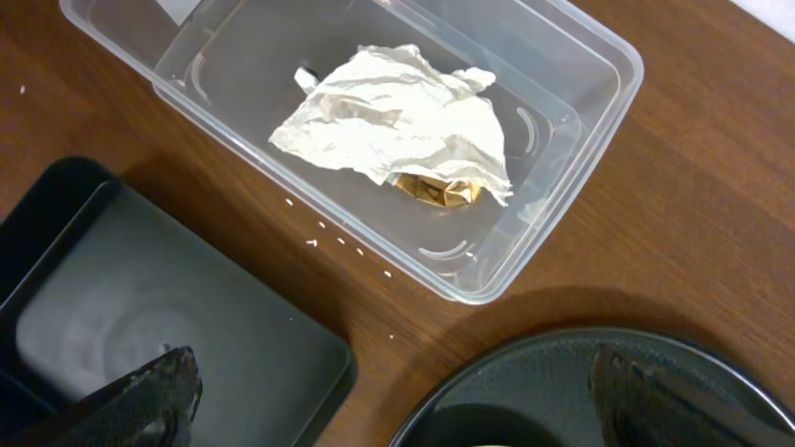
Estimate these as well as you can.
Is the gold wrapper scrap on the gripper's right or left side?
Right
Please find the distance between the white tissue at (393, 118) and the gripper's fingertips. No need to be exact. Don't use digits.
Two hundred twenty-eight millimetres
